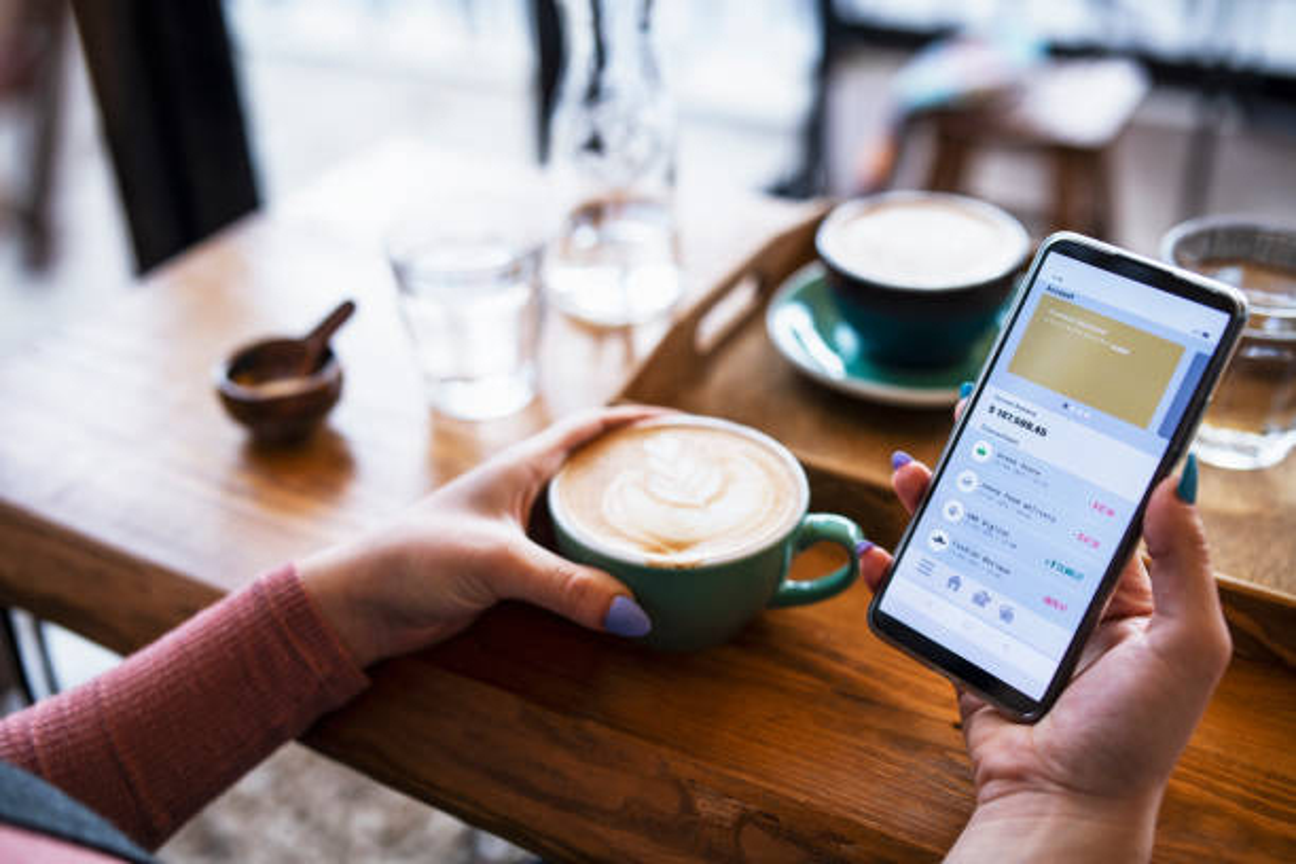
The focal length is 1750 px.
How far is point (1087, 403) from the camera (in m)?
0.63
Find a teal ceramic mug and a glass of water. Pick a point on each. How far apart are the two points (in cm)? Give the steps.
Teal ceramic mug: at (721, 577), depth ≈ 66.9 cm
Glass of water: at (471, 312), depth ≈ 85.6 cm
Difference across the image ≈ 16.1 cm
Depth difference = 85.6 − 66.9 = 18.7 cm
Distance = √(difference across the image² + depth difference²) = √(16.1² + 18.7²) = 24.7 cm
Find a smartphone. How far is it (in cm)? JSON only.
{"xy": [1055, 471], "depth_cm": 63.6}
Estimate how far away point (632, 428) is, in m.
0.75
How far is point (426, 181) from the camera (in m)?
1.11
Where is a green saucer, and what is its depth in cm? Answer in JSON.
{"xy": [848, 356], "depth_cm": 83.7}
